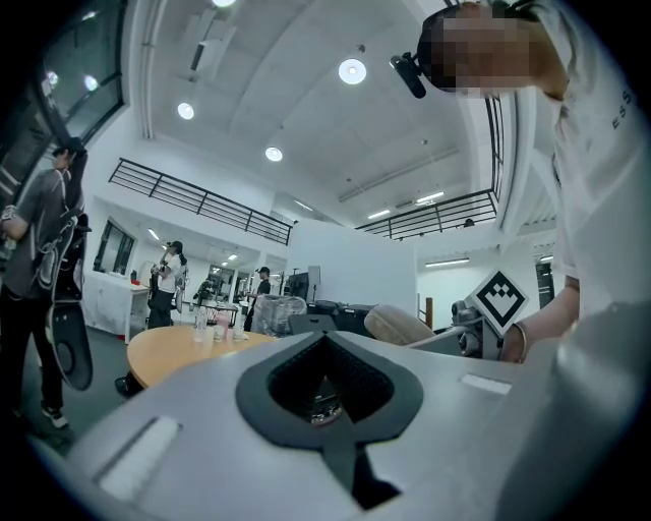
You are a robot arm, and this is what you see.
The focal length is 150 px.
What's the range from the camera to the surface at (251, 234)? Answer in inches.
182.6 in.

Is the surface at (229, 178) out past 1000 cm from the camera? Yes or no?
No.

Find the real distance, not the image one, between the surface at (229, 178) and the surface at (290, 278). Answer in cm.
402.9 cm.

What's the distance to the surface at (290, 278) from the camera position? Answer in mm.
3933 mm.

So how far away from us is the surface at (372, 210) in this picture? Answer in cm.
787.7 cm.

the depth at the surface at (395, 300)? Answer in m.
2.244 m.

